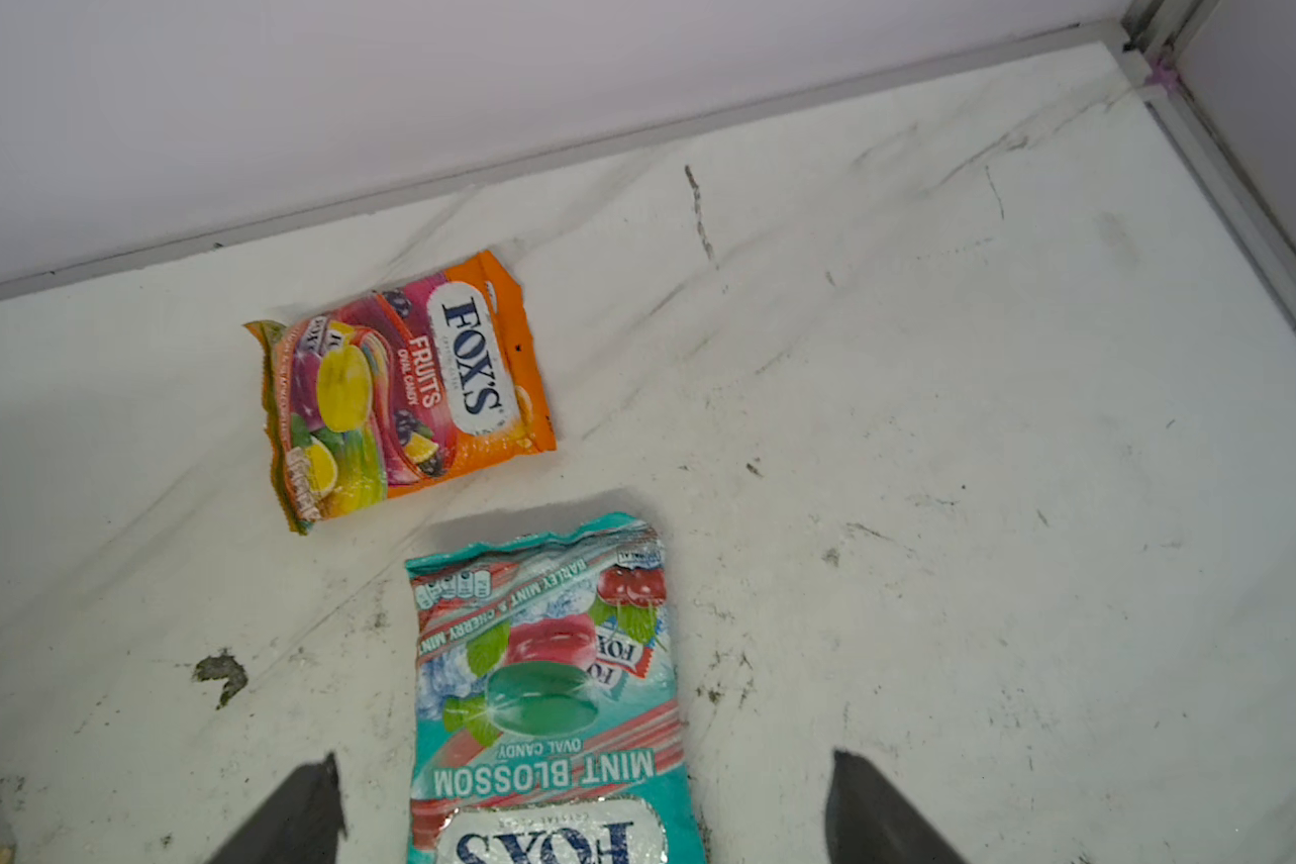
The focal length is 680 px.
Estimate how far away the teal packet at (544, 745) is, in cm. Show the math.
Actual size ≈ 12.2 cm
Edges: (415, 766), (681, 723)
Apparent size = √((681 − 415)² + (766 − 723)²) = 269 px
Depth = focal length × actual size ÷ apparent size = 680 × 12.2 ÷ 269 = 30.8 cm
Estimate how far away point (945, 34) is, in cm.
45.5
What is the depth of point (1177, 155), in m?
0.40
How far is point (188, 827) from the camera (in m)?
0.34
